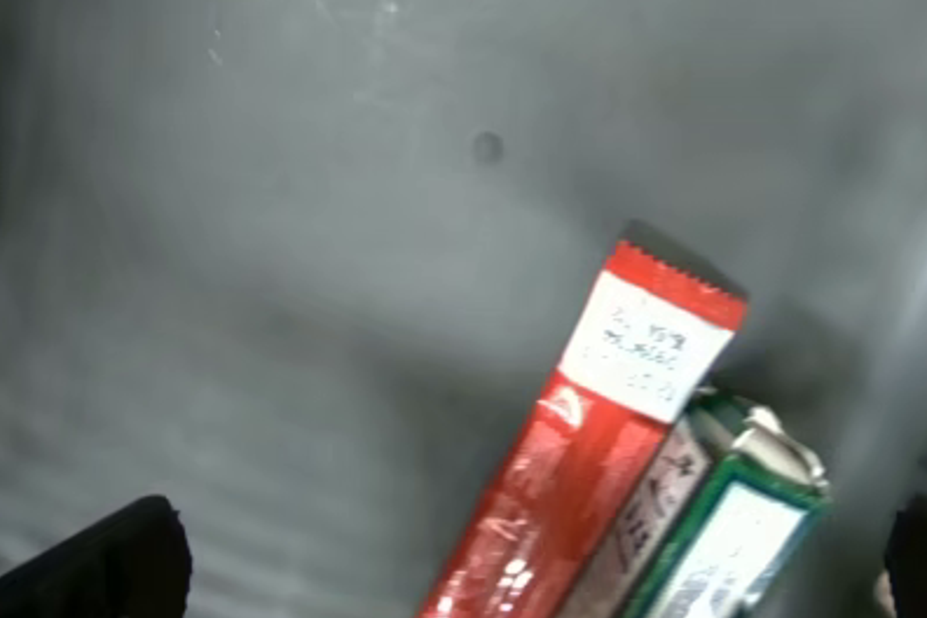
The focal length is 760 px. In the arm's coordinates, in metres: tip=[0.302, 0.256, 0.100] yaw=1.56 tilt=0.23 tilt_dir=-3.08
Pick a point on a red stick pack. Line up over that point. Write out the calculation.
Red stick pack: pixel (663, 314)
Spot straight below the gripper: (544, 331)
Error right in the picture ≈ 0.027 m
Error up in the picture ≈ 0.006 m
Picture right, in the arm's axes = (cos(yaw), sin(yaw)) = (cos(1.56), sin(1.56)) = (0.011, 1.000)
Picture up, in the arm's axes = (-sin(yaw), cos(yaw)) = (-1.000, 0.011)
Move = error right × picture right + error up × picture up = 0.027 × (0.011, 1.000) + 0.006 × (-1.000, 0.011) = (-0.006, 0.027) m
New position = tip + move = (0.302, 0.256) + (-0.006, 0.027) = (0.296, 0.283) m
Distance to move = √((-0.006)² + 0.027²) = 0.028 m
Lined up before the move (within 0.02 m)? 0.028 ≥ 0.02, so no
